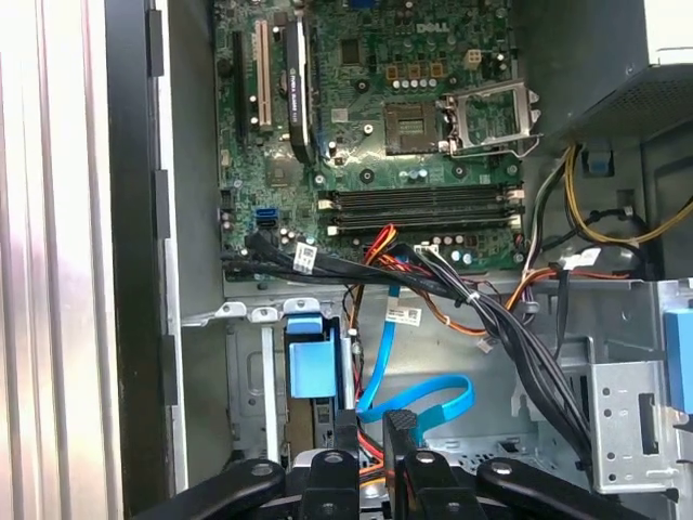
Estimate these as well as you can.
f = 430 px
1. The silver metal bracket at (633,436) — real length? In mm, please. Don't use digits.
sixty millimetres
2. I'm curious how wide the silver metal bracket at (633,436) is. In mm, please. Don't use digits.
thirty-seven millimetres
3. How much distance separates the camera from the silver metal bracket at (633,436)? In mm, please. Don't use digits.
one hundred ninety-nine millimetres
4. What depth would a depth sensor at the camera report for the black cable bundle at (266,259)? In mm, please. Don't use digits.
two hundred ninety-four millimetres
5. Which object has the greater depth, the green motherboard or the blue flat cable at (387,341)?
the green motherboard
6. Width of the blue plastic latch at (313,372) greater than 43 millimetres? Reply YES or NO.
NO
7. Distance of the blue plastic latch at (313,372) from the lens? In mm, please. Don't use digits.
two hundred five millimetres
